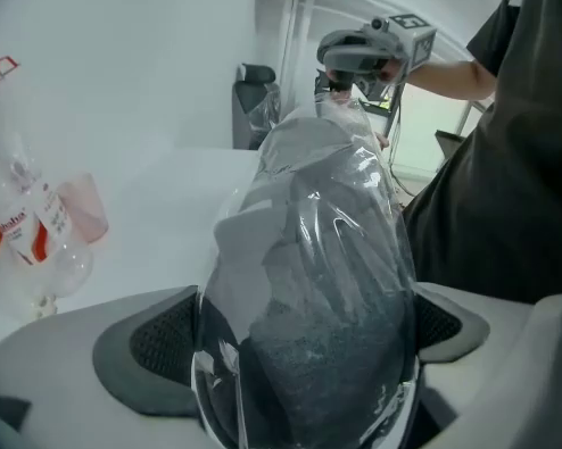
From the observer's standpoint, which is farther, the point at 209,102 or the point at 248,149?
the point at 248,149

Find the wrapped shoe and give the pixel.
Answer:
[315, 335]

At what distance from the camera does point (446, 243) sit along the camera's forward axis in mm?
146

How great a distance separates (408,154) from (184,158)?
9.802 ft

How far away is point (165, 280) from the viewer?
8.26 inches

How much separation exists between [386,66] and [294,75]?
1.87 meters

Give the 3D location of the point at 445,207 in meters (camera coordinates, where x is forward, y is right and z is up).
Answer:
(0.154, 0.201, 0.016)

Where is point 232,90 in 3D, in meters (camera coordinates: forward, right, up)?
(1.062, -0.398, 0.999)

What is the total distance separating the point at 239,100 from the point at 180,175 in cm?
108.8

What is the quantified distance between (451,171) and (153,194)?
53.5 centimetres

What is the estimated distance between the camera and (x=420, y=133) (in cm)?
185.5

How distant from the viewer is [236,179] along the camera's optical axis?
0.40 metres

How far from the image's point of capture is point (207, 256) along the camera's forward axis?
0.24 m

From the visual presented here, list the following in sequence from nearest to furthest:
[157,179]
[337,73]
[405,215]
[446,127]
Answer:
[337,73] < [405,215] < [157,179] < [446,127]

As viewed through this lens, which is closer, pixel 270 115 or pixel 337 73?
pixel 337 73

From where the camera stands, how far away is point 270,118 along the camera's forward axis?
53.24 inches

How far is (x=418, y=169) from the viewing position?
223.8 centimetres

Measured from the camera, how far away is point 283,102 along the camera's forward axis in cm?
163.5
